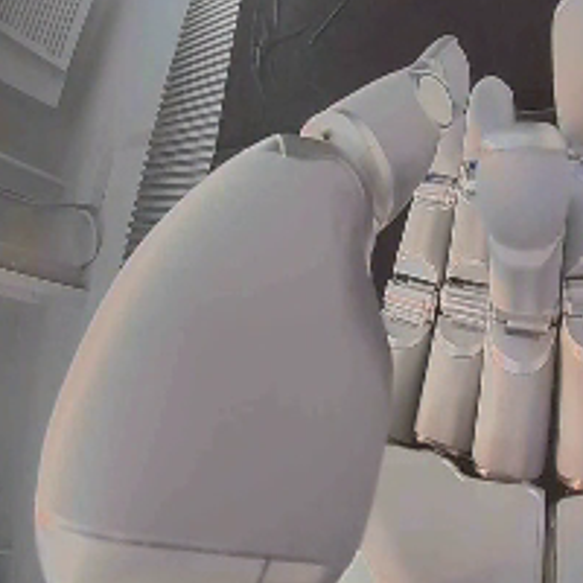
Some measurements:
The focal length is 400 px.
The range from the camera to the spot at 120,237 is 1.5 meters.
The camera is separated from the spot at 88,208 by 1.7 meters.
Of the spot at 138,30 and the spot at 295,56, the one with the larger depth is the spot at 138,30.
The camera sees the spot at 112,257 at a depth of 1.5 meters.
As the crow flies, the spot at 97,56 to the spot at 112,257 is 0.9 meters.
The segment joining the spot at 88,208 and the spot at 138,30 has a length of 0.7 meters.
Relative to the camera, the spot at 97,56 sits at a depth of 1.8 meters.
